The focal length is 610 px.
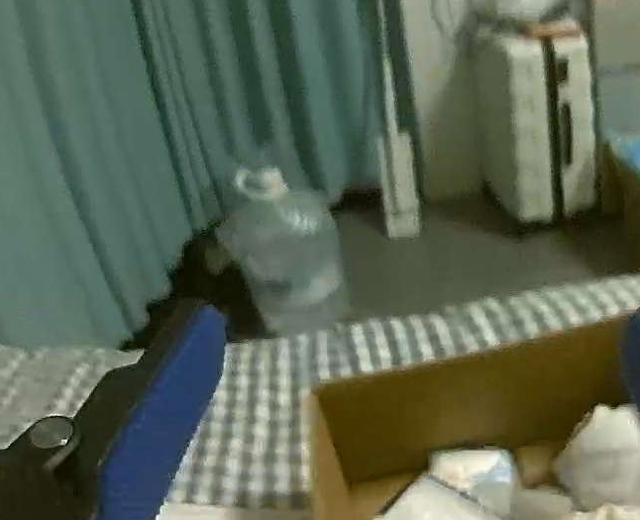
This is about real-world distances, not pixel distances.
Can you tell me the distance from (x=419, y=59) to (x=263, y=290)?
3.148ft

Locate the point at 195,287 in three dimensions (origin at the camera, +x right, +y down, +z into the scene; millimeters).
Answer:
(-379, 92, 1844)

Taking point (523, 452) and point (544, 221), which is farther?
point (544, 221)

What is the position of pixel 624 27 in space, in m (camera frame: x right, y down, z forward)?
(0.887, -0.664, 1.529)

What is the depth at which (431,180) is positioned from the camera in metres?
2.17

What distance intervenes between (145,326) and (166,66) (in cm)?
84.2

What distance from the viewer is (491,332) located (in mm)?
495

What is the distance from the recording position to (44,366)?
0.57 m

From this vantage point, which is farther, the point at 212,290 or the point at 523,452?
the point at 212,290

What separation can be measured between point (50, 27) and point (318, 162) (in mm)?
1086

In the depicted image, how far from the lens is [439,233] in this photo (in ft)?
6.58

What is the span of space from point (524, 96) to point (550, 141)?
6.78 inches

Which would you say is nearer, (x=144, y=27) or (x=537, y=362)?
(x=537, y=362)

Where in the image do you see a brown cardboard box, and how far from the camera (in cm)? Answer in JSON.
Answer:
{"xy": [473, 390], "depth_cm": 32.9}

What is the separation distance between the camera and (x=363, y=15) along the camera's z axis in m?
1.94

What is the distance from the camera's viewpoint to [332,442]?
1.142 feet

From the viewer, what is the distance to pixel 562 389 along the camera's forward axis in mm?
335

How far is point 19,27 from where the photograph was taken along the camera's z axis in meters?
1.17
